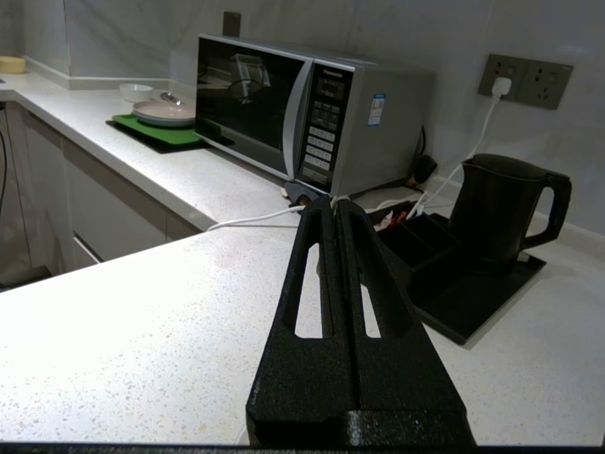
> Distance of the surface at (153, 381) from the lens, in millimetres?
It's about 418mm away.
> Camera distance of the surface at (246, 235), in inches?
Somewhere near 28.5in.
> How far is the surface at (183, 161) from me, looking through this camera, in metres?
1.008m from the camera.
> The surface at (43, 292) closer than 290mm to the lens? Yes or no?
no
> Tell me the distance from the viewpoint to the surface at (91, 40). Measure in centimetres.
Around 146.4cm.
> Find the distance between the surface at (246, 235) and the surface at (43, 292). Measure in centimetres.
Around 31.9cm, point to point.
